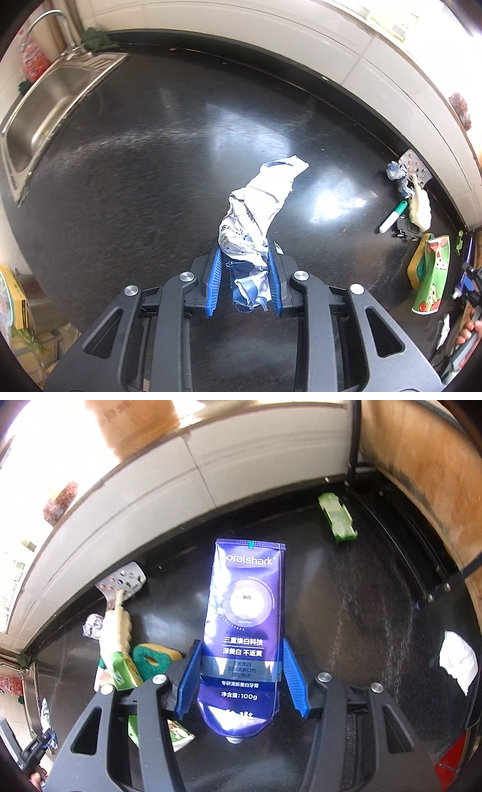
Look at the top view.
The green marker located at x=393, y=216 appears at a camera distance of 22 centimetres.
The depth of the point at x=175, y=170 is 20 centimetres.
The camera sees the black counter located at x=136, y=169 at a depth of 19 centimetres.
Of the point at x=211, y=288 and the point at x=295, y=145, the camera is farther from the point at x=295, y=145.
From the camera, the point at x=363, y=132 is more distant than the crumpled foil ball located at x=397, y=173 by 5 centimetres.
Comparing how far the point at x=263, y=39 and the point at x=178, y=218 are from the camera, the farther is the point at x=263, y=39.
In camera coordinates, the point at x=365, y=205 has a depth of 23 centimetres.
